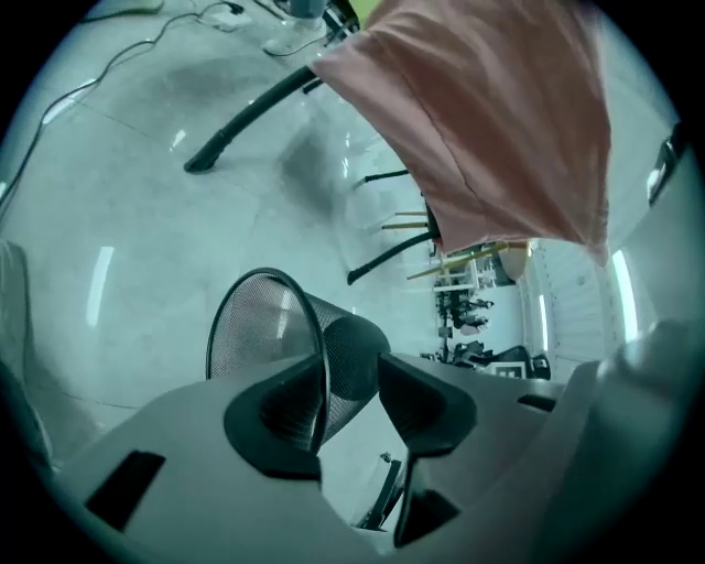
Prompt: Checking: how far is the point at <232, 154> from my camera right now? I need it in inches. Return JSON.
Response: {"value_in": 9.5}

Prompt: Seen from the camera, which is farther off, the point at <301, 238> or the point at <223, 203>? Return JSON.
Response: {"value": "point at <301, 238>"}

Prompt: Work out which of the point at <350, 310> and the point at <312, 260> is closer to the camera. Return JSON.
Response: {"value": "point at <312, 260>"}

Prompt: What's the distance from my viewpoint to the point at <336, 284>? I need it in inches. Return JSON.
Response: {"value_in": 19.1}

Prompt: Distance of the point at <446, 300> from the lens? I need it in inches. Return JSON.
Response: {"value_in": 123.1}

